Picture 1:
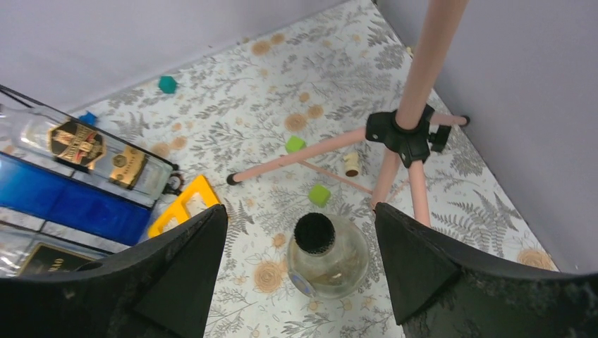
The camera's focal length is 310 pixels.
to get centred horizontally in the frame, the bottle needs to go right.
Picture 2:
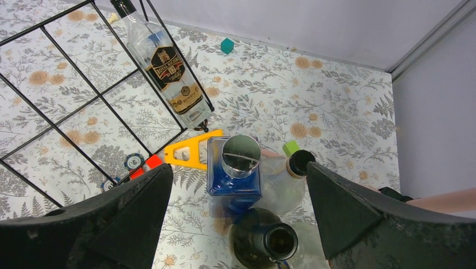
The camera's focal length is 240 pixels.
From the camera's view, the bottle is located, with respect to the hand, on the left.
